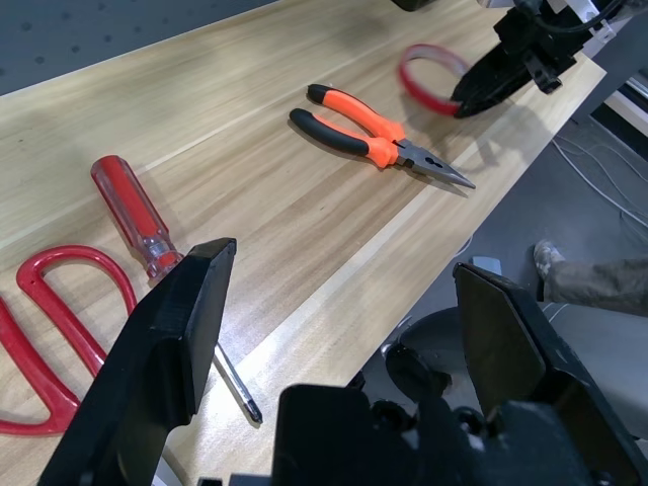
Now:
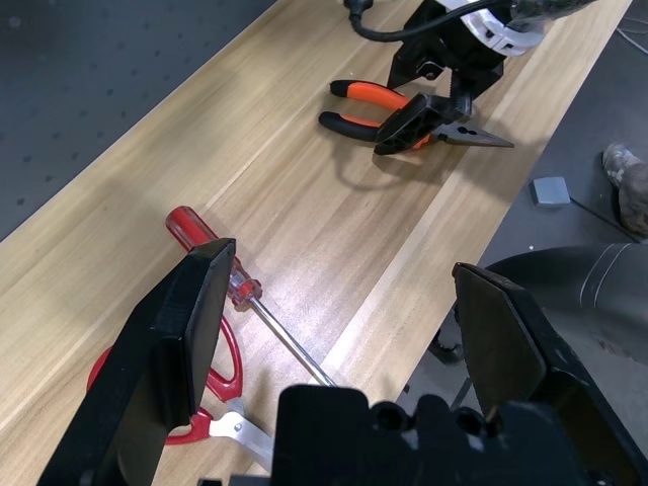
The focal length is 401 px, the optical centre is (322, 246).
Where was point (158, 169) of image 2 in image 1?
[100, 117]
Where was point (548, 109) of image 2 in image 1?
[510, 165]
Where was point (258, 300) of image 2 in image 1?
hidden
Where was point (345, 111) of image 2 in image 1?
[320, 114]
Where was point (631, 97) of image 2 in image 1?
[561, 204]
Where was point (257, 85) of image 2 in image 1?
[234, 68]
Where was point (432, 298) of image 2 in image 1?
[373, 318]
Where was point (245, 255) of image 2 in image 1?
[176, 229]
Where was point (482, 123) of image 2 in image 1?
[447, 161]
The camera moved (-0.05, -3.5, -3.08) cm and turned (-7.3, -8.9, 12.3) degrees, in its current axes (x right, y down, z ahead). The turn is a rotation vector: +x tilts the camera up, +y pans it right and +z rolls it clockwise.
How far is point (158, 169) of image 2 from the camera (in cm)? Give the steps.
Match in image 1: (100, 117)
Lens distortion: small
With the camera's turn undone = (100, 117) rotated by (7.3, 8.9, -12.3) degrees = (142, 114)
Parallax in y = 114 - 169 = -55 px
Pixels from centre = 114 - 246 = -132 px
Depth = (focal length * move down - pixels from centre * move ahead) / parallax = (401 * (-3.5) - (-132) * (-3.08)) / (-55) = (-1403.5 - 406.56) / (-55) = -1810.06 / (-55) = 32.9 cm
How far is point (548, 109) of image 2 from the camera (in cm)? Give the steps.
Match in image 1: (510, 165)
Lens distortion: small
With the camera's turn undone = (510, 165) rotated by (7.3, 8.9, -12.3) degrees = (571, 49)
Parallax in y = 49 - 109 = -60 px
Pixels from centre = 49 - 246 = -197 px
Depth = (focal length * move down - pixels from centre * move ahead) / parallax = (401 * (-3.5) - (-197) * (-3.08)) / (-60) = (-1403.5 - 606.76) / (-60) = -2010.26 / (-60) = 33.5 cm
